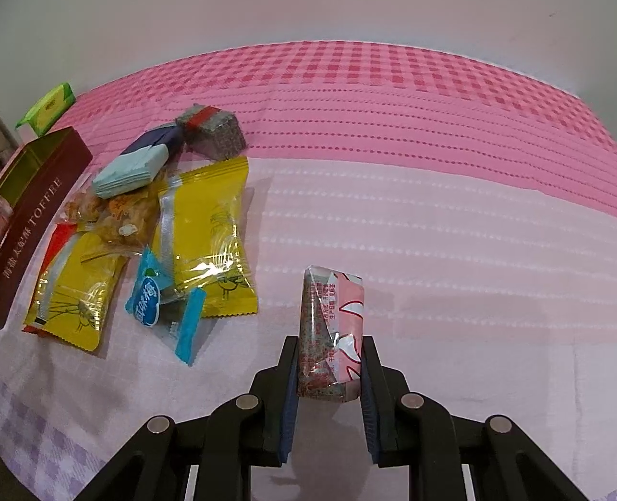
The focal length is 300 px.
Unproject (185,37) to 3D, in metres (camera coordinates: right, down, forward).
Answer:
(-0.219, -0.372, 0.383)

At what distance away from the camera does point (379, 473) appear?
10.6 cm

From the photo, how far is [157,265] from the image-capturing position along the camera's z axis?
148 mm

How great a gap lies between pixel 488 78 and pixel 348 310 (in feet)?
1.276

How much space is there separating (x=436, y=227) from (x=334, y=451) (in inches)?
5.66

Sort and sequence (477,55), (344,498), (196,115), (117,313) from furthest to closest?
(477,55) > (196,115) > (117,313) > (344,498)

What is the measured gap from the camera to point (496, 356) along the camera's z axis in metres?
0.129

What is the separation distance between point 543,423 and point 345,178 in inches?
8.02

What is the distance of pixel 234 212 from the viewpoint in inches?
6.65

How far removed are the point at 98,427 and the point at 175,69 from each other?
1.605ft

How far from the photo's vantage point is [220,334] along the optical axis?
5.98 inches

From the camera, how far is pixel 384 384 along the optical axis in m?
0.083

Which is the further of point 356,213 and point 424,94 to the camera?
point 424,94

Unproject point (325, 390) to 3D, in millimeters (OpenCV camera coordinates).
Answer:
(5, 49, 95)

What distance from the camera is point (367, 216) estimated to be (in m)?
0.185

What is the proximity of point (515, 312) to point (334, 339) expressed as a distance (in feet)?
0.389

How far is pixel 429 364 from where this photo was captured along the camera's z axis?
133mm

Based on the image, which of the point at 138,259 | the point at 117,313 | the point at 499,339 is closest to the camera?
the point at 499,339

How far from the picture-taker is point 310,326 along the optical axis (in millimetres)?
103

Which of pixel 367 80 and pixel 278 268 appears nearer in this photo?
pixel 278 268

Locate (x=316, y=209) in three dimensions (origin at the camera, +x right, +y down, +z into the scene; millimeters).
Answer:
(5, -27, 191)

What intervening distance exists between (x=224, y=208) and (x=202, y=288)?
49mm

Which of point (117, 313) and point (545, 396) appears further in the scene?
point (117, 313)
